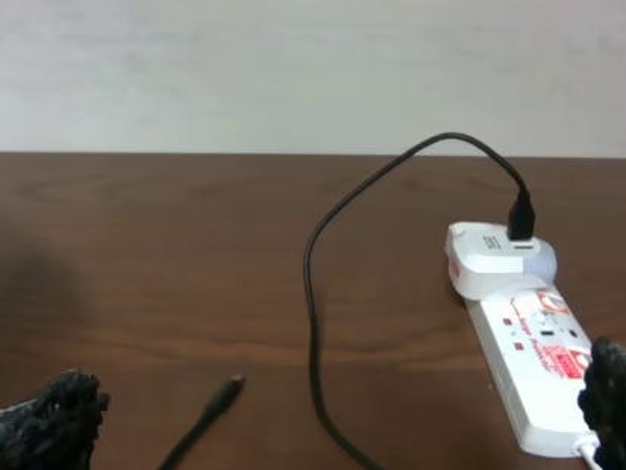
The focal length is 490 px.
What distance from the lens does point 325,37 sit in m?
0.536

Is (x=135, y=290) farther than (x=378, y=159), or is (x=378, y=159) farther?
(x=378, y=159)

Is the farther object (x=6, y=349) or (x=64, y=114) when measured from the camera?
(x=64, y=114)

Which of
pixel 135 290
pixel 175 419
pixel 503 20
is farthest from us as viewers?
pixel 503 20

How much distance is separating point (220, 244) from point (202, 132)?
8.68 inches

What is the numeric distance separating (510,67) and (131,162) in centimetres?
44.9

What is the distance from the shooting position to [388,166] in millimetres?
545

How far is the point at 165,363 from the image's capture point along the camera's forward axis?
32.2 cm

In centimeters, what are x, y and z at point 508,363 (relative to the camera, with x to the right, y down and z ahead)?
(11.1, 7.3, 27.9)

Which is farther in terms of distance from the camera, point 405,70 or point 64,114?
point 64,114

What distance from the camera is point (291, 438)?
0.903 ft

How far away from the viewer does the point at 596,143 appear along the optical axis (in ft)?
1.892

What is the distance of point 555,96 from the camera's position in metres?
0.551

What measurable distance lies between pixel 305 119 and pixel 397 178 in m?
0.134

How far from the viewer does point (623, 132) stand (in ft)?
1.863

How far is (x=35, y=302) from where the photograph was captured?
37.2 centimetres

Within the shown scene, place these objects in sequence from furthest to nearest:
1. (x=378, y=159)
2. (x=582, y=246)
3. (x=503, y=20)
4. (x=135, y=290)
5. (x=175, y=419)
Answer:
(x=378, y=159), (x=503, y=20), (x=582, y=246), (x=135, y=290), (x=175, y=419)

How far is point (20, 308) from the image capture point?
0.366 metres

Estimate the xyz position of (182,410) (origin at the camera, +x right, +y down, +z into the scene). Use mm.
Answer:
(-76, 102, 291)

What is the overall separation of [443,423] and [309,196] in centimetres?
28.4

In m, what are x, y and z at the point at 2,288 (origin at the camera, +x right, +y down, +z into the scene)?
(-0.240, 0.042, 0.384)

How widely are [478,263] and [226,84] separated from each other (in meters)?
0.380

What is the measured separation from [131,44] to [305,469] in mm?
493
